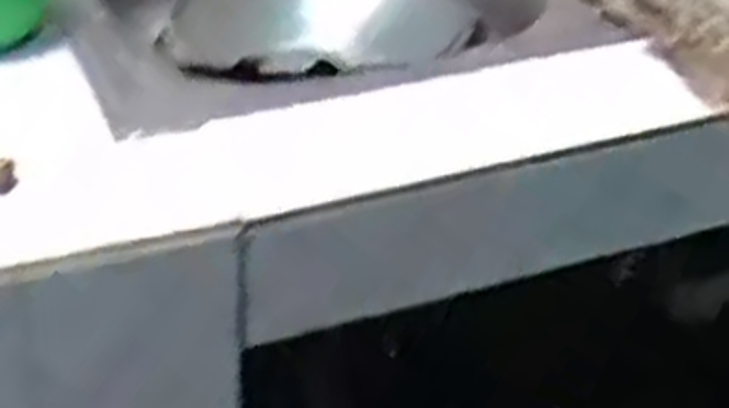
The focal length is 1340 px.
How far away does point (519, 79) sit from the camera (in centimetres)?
98.0

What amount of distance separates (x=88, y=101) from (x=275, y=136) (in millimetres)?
139

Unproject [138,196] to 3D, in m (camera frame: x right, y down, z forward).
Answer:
(-0.146, -0.005, 0.863)

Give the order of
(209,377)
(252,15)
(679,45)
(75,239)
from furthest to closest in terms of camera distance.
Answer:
(252,15) > (679,45) > (209,377) > (75,239)

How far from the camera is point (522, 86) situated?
979 millimetres

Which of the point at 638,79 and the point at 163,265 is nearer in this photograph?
the point at 163,265

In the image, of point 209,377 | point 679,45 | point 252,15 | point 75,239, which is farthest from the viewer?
point 252,15

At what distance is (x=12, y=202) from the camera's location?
862mm

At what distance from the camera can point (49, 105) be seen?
0.92 meters

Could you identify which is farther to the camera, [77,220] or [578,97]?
[578,97]

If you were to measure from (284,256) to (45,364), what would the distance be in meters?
0.18

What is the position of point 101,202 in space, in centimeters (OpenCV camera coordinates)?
(-17.0, -0.1, 86.1)

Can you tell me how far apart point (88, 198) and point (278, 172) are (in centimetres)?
12.5

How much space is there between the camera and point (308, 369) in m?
1.56

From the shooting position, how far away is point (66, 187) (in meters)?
0.87

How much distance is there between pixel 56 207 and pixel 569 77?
1.269 ft

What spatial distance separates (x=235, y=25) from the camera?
1190 millimetres

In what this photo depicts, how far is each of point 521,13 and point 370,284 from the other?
0.39 meters

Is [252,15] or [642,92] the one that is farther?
[252,15]

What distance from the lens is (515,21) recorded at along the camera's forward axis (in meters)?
1.22

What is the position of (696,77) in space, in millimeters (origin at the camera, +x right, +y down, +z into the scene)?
(242, -93, 990)

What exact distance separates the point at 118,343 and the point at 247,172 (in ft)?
0.49

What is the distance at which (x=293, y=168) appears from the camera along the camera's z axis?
87.6 centimetres
